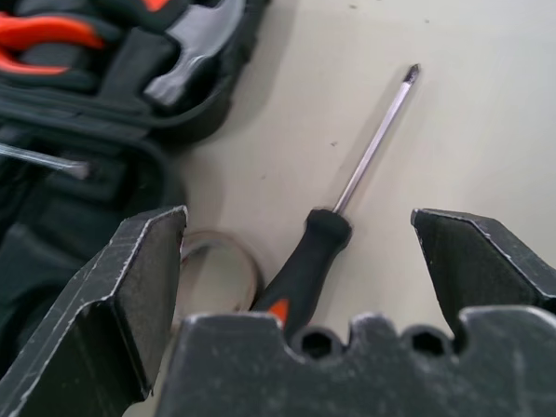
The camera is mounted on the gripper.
Tell me if the black-handled screwdriver located at (305, 265) is nearer to the camera than 10 inches. Format: JSON Answer: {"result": true}
From where the camera is, is the surface at (332, 321) the more distant one compared to the surface at (168, 87)? Format: JSON Answer: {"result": false}
What's the distance to the surface at (56, 253) from the camera position in inches? A rough figure will do. Format: JSON Answer: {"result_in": 7}
Which one is deeper in the image, the surface at (46, 79) or the surface at (66, 225)? Format: JSON Answer: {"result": "surface at (46, 79)"}
